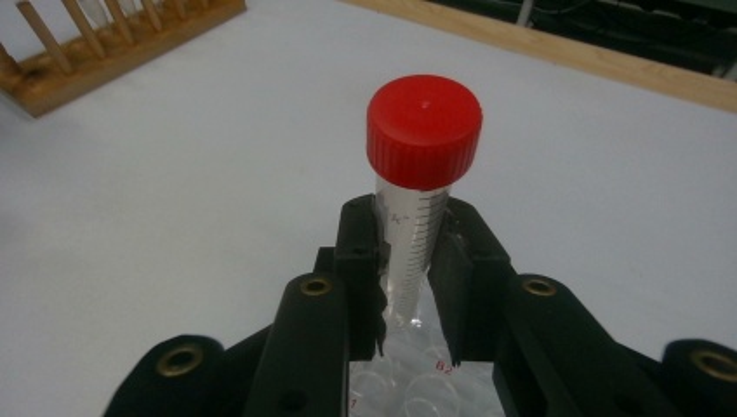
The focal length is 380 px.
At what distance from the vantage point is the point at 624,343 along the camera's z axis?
205 mm

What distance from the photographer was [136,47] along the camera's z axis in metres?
0.355

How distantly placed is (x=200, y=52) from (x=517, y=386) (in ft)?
1.348

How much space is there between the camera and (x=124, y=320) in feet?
0.689

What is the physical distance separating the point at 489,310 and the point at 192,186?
0.249 m

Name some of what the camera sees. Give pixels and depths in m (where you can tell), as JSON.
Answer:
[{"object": "red cap", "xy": [423, 131], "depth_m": 0.052}, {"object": "clear plastic rack", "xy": [418, 383]}]

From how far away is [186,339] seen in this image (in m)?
0.061

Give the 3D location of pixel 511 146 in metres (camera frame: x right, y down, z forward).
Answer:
(0.114, -0.048, 0.298)

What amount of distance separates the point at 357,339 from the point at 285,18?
42.8 centimetres

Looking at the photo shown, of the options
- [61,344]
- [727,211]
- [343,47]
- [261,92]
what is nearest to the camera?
[61,344]

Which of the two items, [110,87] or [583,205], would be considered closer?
[583,205]

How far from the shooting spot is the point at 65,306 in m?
0.214

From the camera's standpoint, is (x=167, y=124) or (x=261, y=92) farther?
(x=261, y=92)

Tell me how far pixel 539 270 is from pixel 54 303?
11.27 inches

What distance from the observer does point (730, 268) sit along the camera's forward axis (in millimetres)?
233

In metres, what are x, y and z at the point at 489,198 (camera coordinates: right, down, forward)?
(0.085, -0.006, 0.266)

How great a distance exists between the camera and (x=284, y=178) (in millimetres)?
277

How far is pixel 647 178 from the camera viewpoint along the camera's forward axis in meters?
0.278
